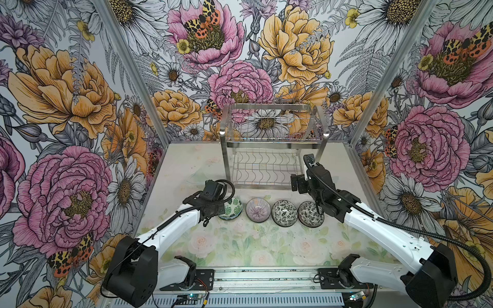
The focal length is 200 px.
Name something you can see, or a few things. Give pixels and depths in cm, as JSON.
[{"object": "black white floral bowl", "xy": [284, 213], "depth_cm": 90.1}, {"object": "purple striped bowl", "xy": [258, 210], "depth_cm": 91.3}, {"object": "aluminium base rail", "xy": [259, 278], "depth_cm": 76.9}]
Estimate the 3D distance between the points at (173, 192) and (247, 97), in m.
0.623
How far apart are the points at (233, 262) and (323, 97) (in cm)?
91.5
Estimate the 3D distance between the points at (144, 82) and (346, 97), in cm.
103.6
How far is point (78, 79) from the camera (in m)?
0.627
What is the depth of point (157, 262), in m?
0.437
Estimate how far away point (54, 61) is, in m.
0.554
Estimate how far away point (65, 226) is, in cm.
58.5
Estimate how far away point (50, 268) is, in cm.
54.5
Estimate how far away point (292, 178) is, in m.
0.729
